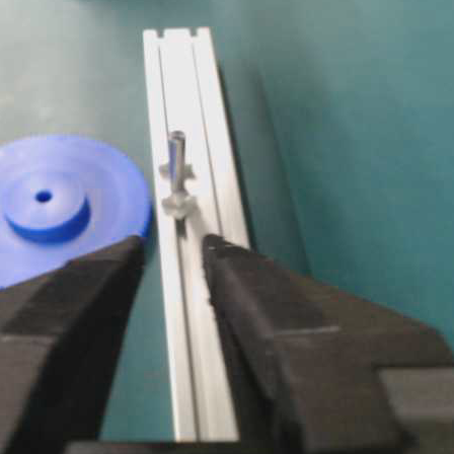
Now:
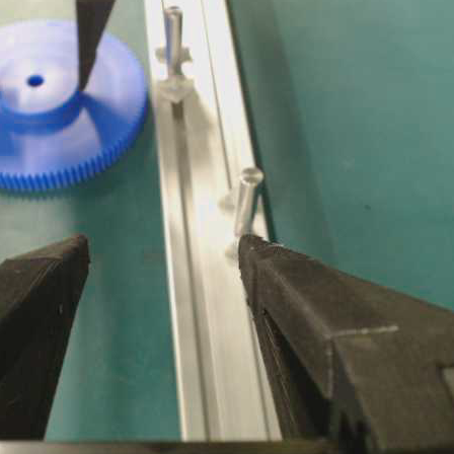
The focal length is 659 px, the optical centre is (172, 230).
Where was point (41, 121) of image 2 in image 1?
[48, 236]
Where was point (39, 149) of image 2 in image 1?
[45, 264]
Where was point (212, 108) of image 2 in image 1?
[213, 222]
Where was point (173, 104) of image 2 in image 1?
[177, 220]
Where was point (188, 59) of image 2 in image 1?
[191, 176]
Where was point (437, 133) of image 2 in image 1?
[434, 247]
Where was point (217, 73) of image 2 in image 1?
[219, 188]
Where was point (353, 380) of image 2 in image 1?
on the gripper
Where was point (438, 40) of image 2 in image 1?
[432, 153]
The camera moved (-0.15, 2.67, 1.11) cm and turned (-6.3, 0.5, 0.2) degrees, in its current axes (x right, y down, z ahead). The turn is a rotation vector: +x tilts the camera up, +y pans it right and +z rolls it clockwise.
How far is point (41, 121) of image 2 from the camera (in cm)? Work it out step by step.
Same point in image 1: (48, 236)
Lens distortion: small
With the camera's turn undone = (48, 236) rotated by (6.3, -0.5, -0.2) degrees = (41, 164)
Disparity in y = 164 − 121 = 43 px
Pixels from centre = 164 − 230 = -66 px
Depth = (focal length × move down − pixels from centre × move ahead) ÷ disparity = (659 × 2.67 − (-66) × 1.11) ÷ 43 = (1759.53 − (-73.26)) ÷ 43 = 1832.79 ÷ 43 = 42.6 cm
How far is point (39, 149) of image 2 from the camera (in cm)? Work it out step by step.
Same point in image 1: (45, 264)
Lens distortion: small
With the camera's turn undone = (45, 264) rotated by (6.3, -0.5, -0.2) degrees = (39, 192)
Disparity in y = 192 − 149 = 43 px
Pixels from centre = 192 − 230 = -38 px
Depth = (focal length × move down − pixels from centre × move ahead) ÷ disparity = (659 × 2.67 − (-38) × 1.11) ÷ 43 = (1759.53 − (-42.18)) ÷ 43 = 1801.71 ÷ 43 = 41.9 cm
